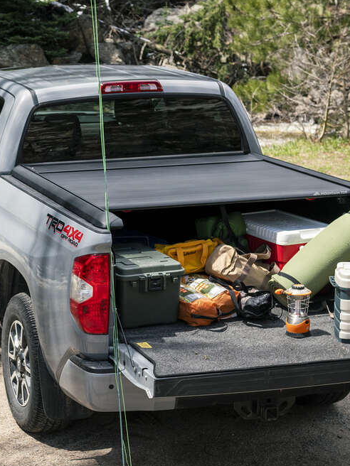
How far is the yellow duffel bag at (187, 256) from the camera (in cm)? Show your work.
Endpoints: (155, 248), (219, 241)
Actual span ≈ 36.8 cm
Span in pixels = √((219 − 155)² + (248 − 241)²) = 64 px
Focal length ≈ 790 px
Distance = focal length × actual span / span in pixels = 790 × 36.8 / 64 = 454.2 cm
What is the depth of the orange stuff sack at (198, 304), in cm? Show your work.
Endpoints: (178, 311), (218, 311)
Actual span ≈ 20.7 cm
Span in pixels = 218 − 178 = 40 px
Distance = focal length × actual span / span in pixels = 790 × 20.7 / 40 = 408.8 cm
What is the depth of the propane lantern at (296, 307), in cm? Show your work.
Endpoints: (297, 284), (297, 337)
Actual span ≈ 26.2 cm
Span in pixels = 337 − 284 = 53 px
Distance = focal length × actual span / span in pixels = 790 × 26.2 / 53 = 390.5 cm
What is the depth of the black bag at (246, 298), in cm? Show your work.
Endpoints: (212, 281), (272, 296)
Actual span ≈ 31.8 cm
Span in pixels = √((272 − 212)² + (296 − 281)²) = 62 px
Distance = focal length × actual span / span in pixels = 790 × 31.8 / 62 = 405.2 cm
